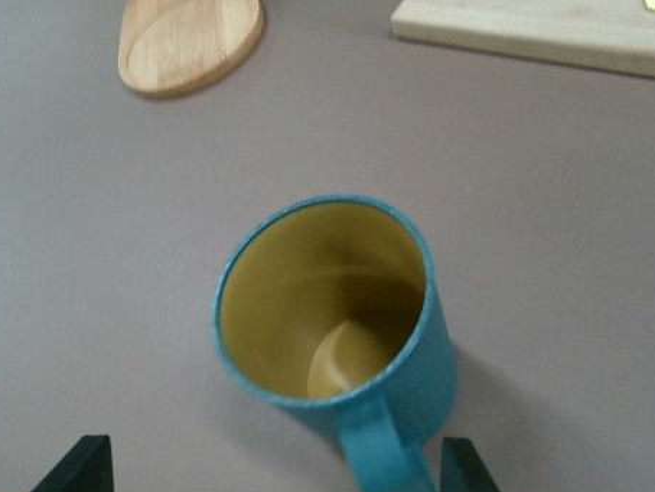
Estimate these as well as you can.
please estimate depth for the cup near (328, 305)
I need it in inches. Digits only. 10.5
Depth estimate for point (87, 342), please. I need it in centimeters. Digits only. 34.4
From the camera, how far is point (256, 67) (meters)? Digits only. 0.445
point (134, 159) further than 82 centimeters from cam no
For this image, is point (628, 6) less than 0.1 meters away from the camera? no
